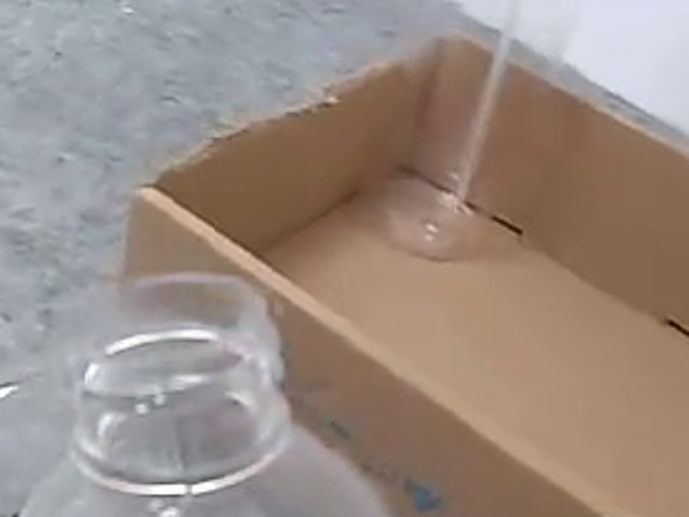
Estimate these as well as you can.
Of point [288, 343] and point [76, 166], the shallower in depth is point [288, 343].
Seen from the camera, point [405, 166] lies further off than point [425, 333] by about 2.4 inches.
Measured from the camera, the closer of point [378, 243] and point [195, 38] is point [378, 243].
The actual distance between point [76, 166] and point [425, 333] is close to 4.8 inches.
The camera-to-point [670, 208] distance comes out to 13.9 inches.
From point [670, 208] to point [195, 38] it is 7.3 inches.
